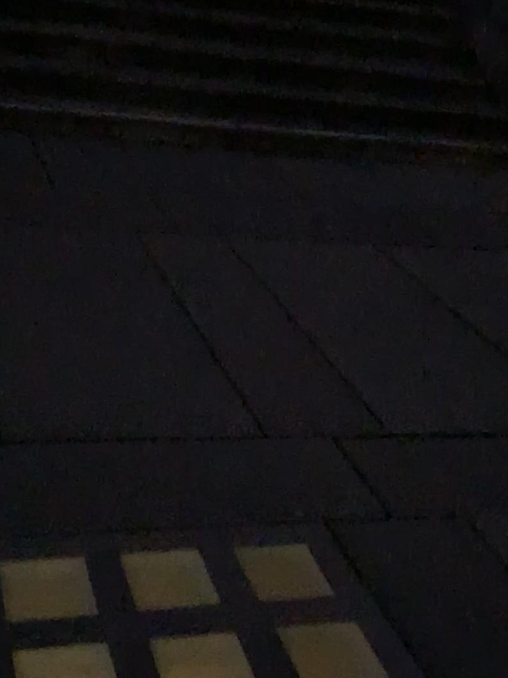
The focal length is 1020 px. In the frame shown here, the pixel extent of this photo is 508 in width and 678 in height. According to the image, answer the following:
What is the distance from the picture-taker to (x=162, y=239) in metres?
4.15

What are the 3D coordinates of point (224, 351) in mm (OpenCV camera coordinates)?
(-94, 39, 3310)

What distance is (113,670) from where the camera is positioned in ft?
6.42

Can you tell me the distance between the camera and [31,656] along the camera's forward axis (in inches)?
76.8

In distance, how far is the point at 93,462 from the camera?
258 centimetres

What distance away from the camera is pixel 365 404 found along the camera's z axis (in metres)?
3.16

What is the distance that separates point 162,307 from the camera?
139 inches

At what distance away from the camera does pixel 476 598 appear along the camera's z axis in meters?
2.36

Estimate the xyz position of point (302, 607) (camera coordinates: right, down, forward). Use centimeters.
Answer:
(10, 58, 222)

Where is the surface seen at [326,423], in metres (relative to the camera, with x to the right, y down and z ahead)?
(0.21, 0.25, 3.00)

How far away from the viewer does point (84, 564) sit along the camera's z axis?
2225 millimetres

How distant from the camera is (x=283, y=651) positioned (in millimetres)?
2090
